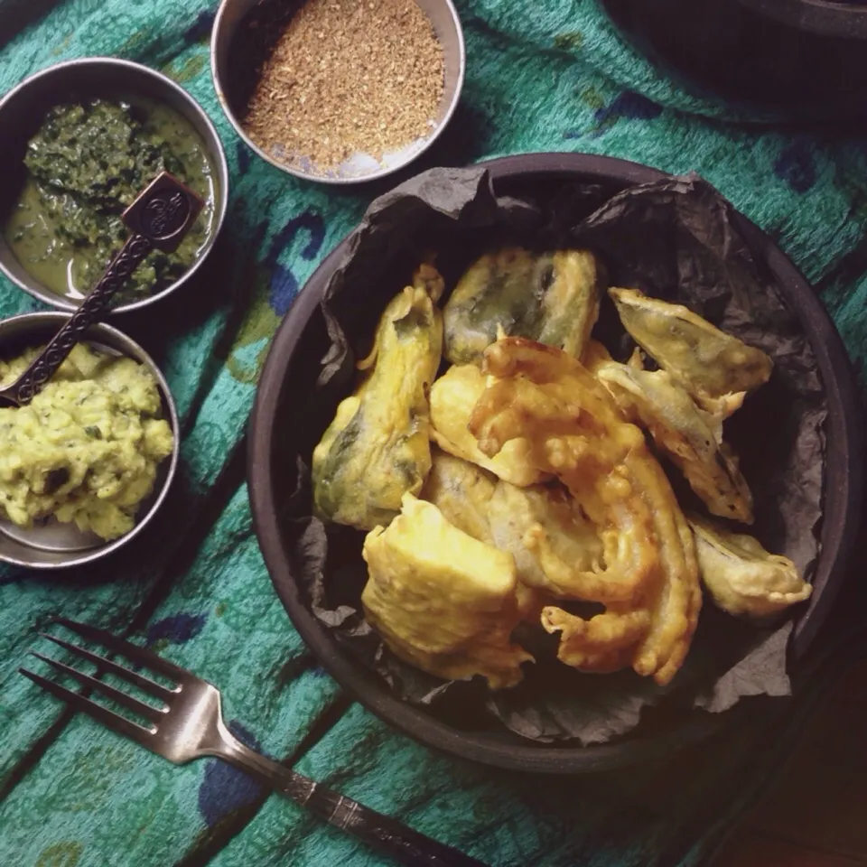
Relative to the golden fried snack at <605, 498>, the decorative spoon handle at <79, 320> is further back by sixty-six millimetres.
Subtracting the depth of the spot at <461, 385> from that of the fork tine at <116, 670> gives sixty-eight millimetres.
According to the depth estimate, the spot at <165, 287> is five hundred thirteen millimetres from the camera.
